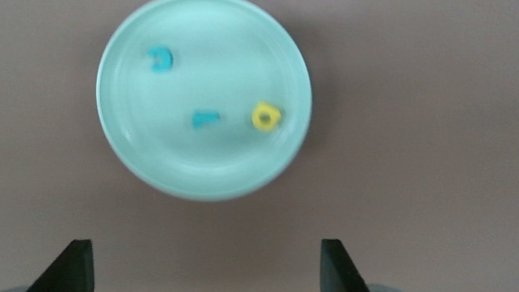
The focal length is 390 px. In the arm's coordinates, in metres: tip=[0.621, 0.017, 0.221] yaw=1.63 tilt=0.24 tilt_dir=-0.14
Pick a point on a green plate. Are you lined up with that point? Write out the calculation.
Green plate: pixel (200, 71)
Where the gripper would land: (232, 93)
Offset right in the picture ≈ -0.030 m
Offset up in the picture ≈ 0.021 m
Picture right, in the arm's axes = (cos(yaw), sin(yaw)) = (cos(1.63), sin(1.63)) = (-0.059, 0.998)
Picture up, in the arm's axes = (-sin(yaw), cos(yaw)) = (-0.998, -0.059)
Move = offset right × picture right + offset up × picture up = -0.030 × (-0.059, 0.998) + 0.021 × (-0.998, -0.059) = (-0.019, -0.031) m
Goal = tip + move = (0.621, 0.017) + (-0.019, -0.031) = (0.602, -0.014) m
Length of the move = √((-0.019)² + (-0.031)²) = 0.036 m
Lined up (within 0.02 m)? 0.036 ≥ 0.02, so no
